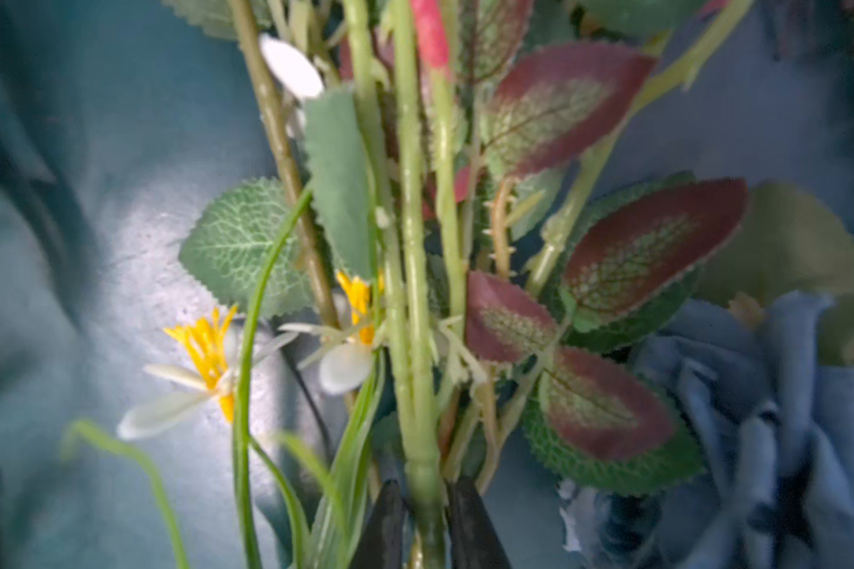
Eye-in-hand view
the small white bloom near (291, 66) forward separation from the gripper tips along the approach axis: 0.020 m.
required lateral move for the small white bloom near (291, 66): Left.
